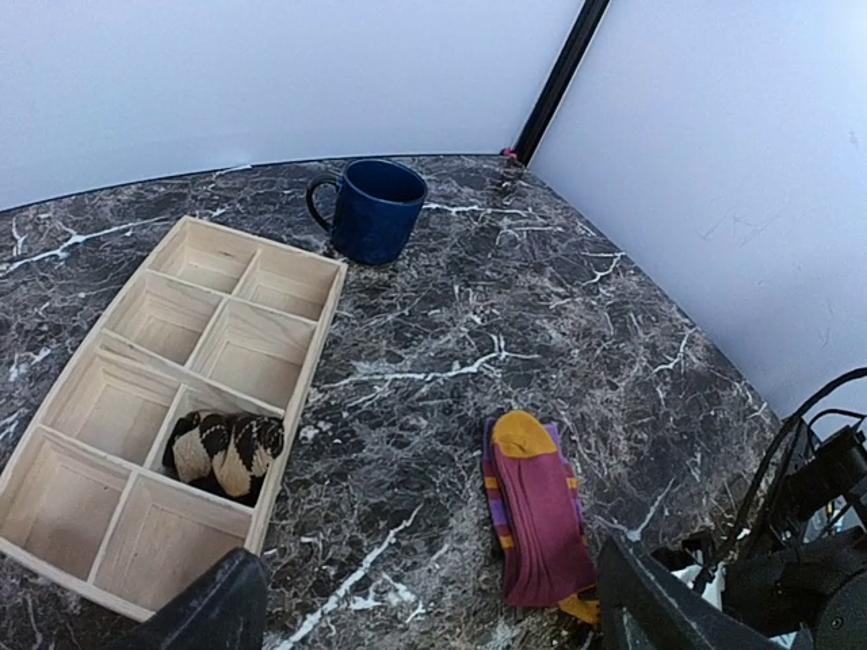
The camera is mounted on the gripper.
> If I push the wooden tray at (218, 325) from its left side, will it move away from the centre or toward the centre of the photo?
Toward the centre.
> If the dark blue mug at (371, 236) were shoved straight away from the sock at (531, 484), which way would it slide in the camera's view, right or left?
Left.
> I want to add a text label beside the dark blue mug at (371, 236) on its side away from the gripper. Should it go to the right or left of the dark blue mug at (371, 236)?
Left.
